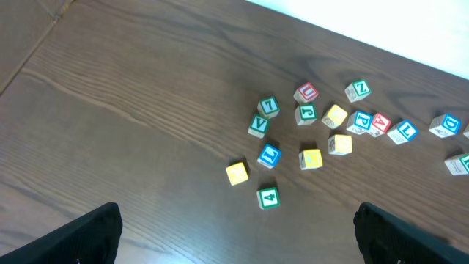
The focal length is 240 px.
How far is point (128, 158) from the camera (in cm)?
43.2
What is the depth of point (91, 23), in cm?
51.0
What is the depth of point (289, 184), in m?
0.430
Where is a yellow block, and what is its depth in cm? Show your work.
Position in the image: (338, 114)
Endpoints: (330, 108), (344, 119)
Apparent size = √((344 - 330)² + (119 - 108)²) = 18 px
Physical size ≈ 3.2 cm
Distance = focal length × physical size / apparent size = 240 × 3.2 / 18 = 42.7 cm
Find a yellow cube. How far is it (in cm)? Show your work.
Position in the image: (237, 171)
Endpoints: (233, 164), (240, 182)
Apparent size = √((240 - 233)² + (182 - 164)²) = 19 px
Physical size ≈ 3.2 cm
Distance = focal length × physical size / apparent size = 240 × 3.2 / 19 = 40.4 cm
